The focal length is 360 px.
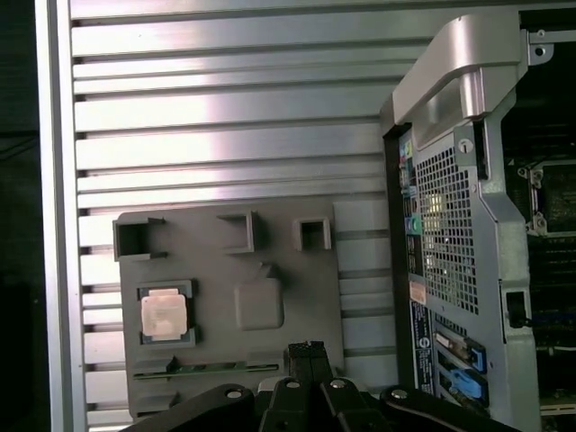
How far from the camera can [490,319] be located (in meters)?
0.207

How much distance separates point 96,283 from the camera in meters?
0.365

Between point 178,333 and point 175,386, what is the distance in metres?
0.058

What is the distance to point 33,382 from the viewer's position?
3.863ft

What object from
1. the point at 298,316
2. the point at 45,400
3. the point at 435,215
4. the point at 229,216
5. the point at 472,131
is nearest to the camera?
the point at 472,131

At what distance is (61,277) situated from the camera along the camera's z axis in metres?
0.366

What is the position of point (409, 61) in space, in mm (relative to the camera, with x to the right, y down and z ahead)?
(130, -166, 372)

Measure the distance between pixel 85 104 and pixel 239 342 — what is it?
29.3cm

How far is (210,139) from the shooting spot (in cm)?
36.9

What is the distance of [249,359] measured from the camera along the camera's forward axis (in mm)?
346

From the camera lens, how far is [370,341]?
362mm

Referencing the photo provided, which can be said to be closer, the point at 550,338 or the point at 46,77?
the point at 550,338

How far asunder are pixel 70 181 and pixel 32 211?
1061 mm

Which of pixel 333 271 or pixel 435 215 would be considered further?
pixel 333 271

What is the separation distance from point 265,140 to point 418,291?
20.8 centimetres

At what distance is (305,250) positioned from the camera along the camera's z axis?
14.19 inches

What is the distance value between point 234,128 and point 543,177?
31.0 cm

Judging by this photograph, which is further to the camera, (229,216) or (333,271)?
(333,271)

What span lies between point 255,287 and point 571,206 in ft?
1.069

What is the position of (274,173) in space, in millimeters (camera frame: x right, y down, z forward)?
(-13, -48, 369)

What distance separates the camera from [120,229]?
324mm

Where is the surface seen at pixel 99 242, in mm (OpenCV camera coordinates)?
(-193, 24, 366)

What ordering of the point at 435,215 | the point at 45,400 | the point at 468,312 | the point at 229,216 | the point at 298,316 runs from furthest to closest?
the point at 45,400 > the point at 298,316 > the point at 229,216 > the point at 435,215 > the point at 468,312
